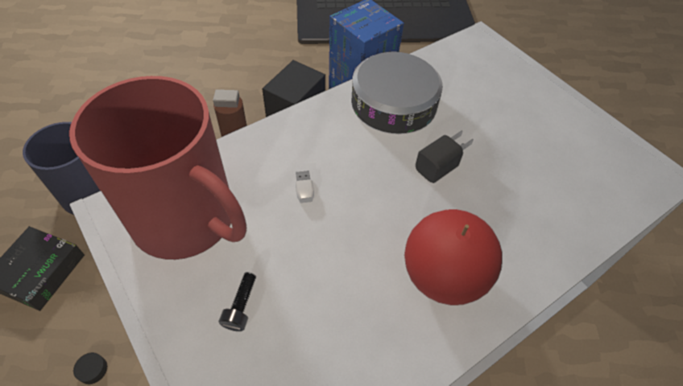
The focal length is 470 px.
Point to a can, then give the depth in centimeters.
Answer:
(395, 92), 43.1 centimeters

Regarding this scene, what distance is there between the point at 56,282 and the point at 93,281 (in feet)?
0.129

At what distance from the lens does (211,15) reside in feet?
3.002

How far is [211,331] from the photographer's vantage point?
0.334 meters

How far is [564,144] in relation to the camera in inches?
17.69

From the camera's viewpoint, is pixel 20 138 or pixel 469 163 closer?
pixel 469 163

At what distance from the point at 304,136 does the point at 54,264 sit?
0.363 metres

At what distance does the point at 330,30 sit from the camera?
24.64 inches

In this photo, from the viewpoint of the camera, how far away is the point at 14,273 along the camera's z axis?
1.840ft

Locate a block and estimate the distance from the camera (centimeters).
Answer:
(226, 98), 64.9 centimeters

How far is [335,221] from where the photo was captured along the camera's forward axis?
0.390m

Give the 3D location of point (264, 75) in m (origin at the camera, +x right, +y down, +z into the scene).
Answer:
(-0.133, -0.203, 0.820)

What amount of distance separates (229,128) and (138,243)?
0.344m

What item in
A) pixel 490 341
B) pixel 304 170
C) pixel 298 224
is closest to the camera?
pixel 490 341

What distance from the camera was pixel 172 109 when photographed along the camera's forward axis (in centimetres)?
34.6

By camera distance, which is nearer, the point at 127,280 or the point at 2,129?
the point at 127,280

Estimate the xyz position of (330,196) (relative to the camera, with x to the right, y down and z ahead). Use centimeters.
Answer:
(-0.9, 0.3, 40.5)

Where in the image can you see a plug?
[304,186]

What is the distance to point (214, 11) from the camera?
92.3 centimetres

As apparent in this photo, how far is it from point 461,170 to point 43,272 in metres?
0.496
